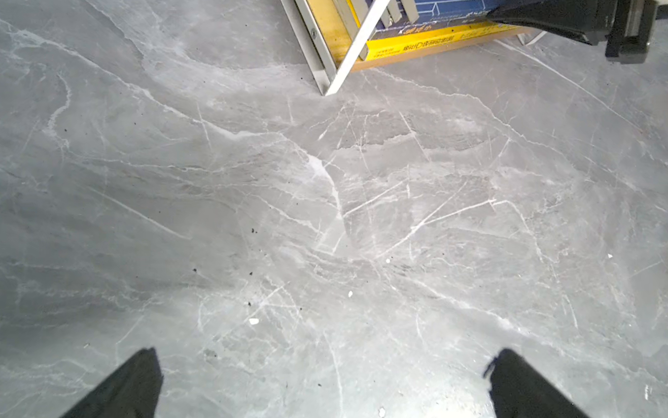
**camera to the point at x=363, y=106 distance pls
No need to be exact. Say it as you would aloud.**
thirty centimetres

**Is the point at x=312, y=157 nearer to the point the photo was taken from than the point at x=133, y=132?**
no

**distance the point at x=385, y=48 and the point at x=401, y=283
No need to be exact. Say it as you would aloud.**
seventeen centimetres

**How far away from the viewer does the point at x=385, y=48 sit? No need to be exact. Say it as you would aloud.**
twenty-six centimetres

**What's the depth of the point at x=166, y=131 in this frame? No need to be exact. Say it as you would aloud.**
twenty-three centimetres

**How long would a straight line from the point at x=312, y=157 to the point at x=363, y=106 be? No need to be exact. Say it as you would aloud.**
seven centimetres

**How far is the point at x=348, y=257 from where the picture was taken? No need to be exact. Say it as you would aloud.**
twenty-six centimetres

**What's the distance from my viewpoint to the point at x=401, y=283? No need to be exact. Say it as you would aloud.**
twenty-seven centimetres

